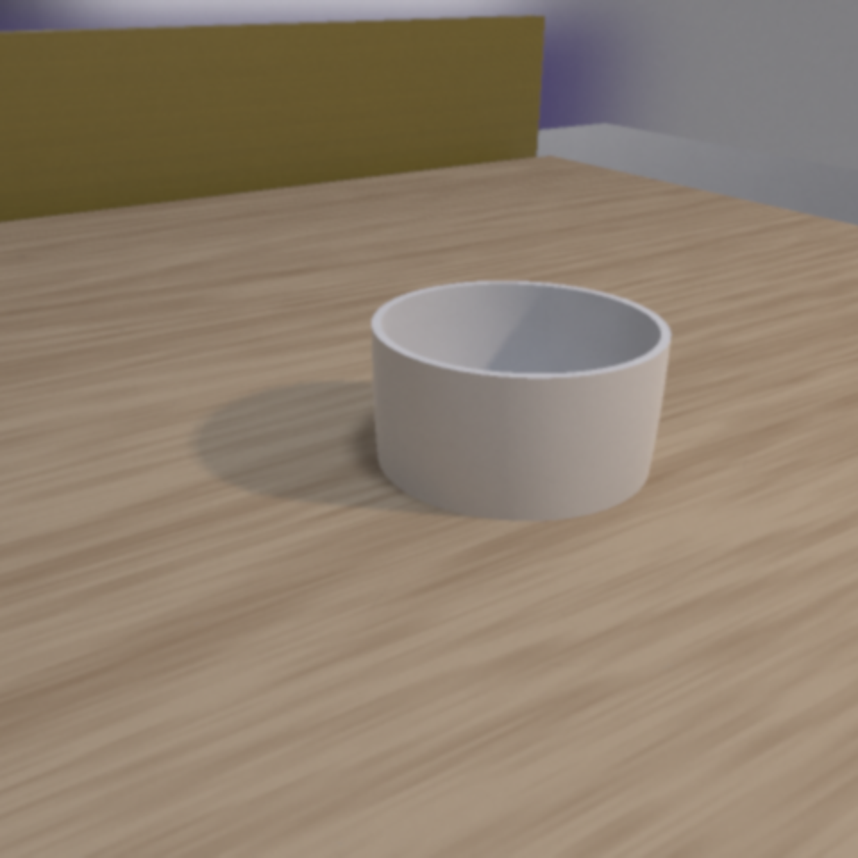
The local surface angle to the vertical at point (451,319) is 1°.
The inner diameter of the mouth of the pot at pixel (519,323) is 9.9 cm.
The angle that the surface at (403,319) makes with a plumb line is 0°.
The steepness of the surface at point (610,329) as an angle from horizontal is 89°.
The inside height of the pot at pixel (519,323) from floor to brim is 4.9 cm.
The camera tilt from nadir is 66°.
